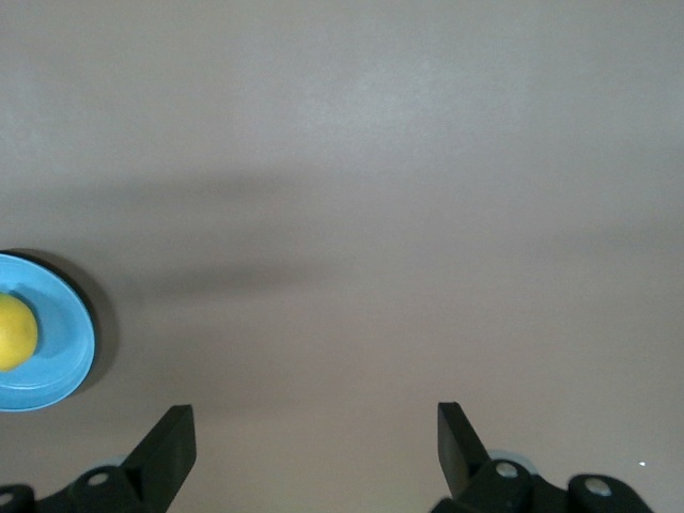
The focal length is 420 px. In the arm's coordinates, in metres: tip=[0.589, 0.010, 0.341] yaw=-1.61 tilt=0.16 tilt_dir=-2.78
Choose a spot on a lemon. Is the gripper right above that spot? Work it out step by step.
Lemon: pixel (17, 321)
Going straight down, the gripper lands at: (314, 234)
Offset right in the image ≈ -0.327 m
Offset up in the image ≈ -0.077 m
Image right, in the arm's axes = (cos(yaw), sin(yaw)) = (cos(-1.61), sin(-1.61)) = (-0.039, -0.999)
Image up, in the arm's axes = (-sin(yaw), cos(yaw)) = (0.999, -0.039)
Move = offset right * image right + offset up * image up = -0.327 * (-0.039, -0.999) + (-0.077) * (0.999, -0.039) = (-0.064, 0.330) m
New position = tip + move = (0.589, 0.010) + (-0.064, 0.330) = (0.525, 0.340) m
Length of the move = sqrt((-0.064)^2 + 0.330^2) = 0.336 m
Lined up (within 0.02 m)? 0.336 >= 0.02, so no
